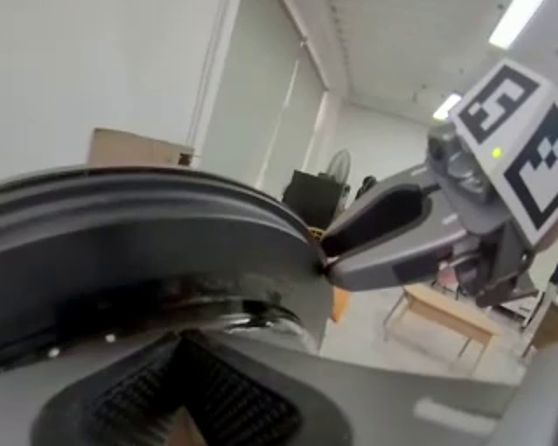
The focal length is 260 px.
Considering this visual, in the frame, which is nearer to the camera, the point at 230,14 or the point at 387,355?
the point at 230,14

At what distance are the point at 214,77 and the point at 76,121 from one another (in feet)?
2.68

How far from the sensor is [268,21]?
6.533 ft

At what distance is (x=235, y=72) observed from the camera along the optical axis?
1.78 m

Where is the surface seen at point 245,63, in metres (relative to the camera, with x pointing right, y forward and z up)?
(-0.184, 1.877, 1.232)

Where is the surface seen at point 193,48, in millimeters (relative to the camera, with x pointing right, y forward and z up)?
(-348, 1065, 839)

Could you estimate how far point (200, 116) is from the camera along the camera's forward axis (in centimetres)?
126.1

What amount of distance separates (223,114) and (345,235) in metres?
1.82

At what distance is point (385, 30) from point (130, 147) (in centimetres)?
324.6

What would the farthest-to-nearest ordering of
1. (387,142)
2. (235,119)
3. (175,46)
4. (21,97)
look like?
(387,142)
(235,119)
(175,46)
(21,97)

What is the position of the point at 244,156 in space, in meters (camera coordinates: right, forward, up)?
(-0.302, 2.419, 0.616)

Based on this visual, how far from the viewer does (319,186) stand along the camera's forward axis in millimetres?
2062

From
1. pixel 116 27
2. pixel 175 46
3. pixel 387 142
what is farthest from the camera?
pixel 387 142

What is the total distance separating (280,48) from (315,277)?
9.114 ft

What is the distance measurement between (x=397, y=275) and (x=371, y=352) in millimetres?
2216

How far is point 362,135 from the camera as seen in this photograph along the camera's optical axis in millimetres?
5007

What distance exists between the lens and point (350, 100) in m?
4.88

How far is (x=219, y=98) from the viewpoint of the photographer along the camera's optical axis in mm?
1700

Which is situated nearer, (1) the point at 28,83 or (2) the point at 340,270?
(2) the point at 340,270

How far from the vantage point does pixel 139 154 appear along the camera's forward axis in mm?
964

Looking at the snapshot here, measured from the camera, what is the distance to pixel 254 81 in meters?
2.09

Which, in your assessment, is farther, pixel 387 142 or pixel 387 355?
pixel 387 142

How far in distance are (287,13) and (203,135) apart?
189.3 centimetres
